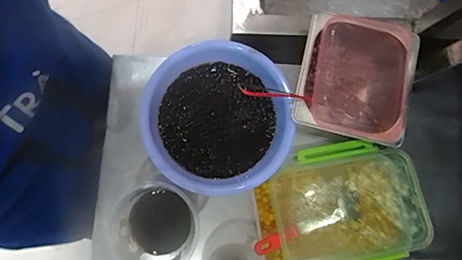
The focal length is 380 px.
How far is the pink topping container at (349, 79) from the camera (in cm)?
60.3
